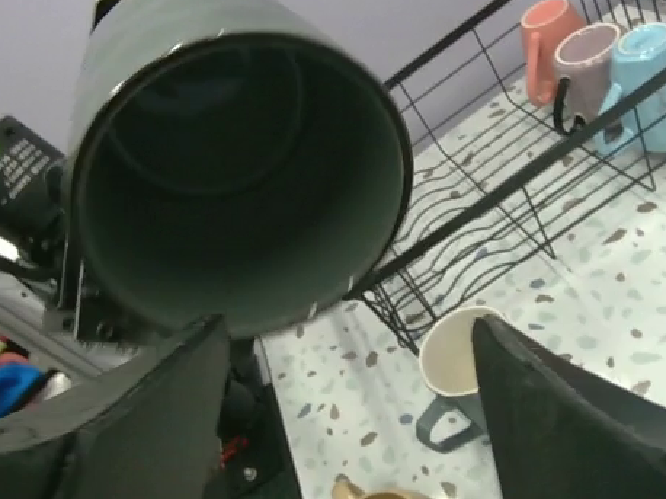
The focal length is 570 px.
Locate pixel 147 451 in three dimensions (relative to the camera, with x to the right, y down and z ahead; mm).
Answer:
(-30, 33, 92)

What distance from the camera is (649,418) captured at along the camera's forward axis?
0.079 meters

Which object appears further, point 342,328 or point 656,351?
point 342,328

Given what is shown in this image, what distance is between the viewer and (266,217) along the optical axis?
215 millimetres

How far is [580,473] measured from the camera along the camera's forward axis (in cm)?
7.6

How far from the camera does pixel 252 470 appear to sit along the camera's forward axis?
64.0 cm

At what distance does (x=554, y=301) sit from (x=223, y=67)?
0.465 m

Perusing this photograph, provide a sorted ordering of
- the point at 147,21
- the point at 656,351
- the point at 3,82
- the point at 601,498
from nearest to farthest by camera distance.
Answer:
the point at 601,498 → the point at 147,21 → the point at 656,351 → the point at 3,82

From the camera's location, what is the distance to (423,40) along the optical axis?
811 mm

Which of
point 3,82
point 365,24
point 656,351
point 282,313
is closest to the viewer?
point 282,313

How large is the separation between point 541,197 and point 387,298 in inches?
8.63

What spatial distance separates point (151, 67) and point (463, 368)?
414mm

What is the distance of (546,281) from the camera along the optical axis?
590 millimetres

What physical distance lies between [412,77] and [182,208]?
668 millimetres

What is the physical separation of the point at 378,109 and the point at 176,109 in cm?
8.1

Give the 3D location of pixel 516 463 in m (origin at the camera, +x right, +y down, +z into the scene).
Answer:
(0.035, 0.041, 0.107)

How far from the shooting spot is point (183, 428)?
0.363ft

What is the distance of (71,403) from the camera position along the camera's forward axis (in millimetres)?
88

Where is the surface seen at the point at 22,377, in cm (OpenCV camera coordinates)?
(-49.7, 20.5, 92.4)

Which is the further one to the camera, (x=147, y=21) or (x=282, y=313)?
(x=282, y=313)

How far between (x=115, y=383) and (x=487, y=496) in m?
0.461

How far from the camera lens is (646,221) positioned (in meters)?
0.564

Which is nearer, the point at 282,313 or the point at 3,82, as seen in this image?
the point at 282,313
